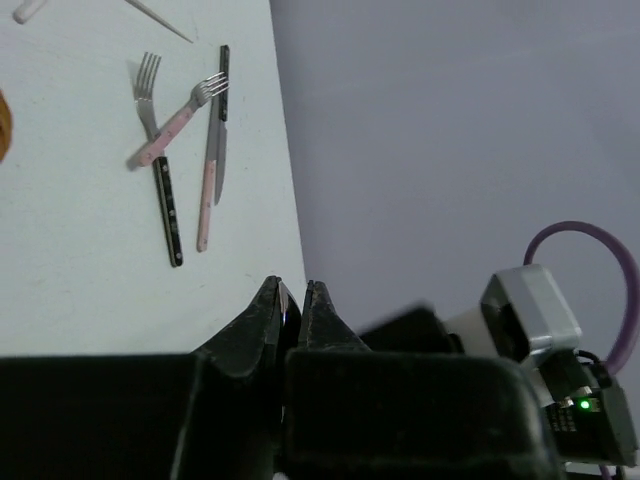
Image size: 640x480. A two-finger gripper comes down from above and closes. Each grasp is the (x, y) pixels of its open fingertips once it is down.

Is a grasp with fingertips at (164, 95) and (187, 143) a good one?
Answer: Yes

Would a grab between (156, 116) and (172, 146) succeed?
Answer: Yes

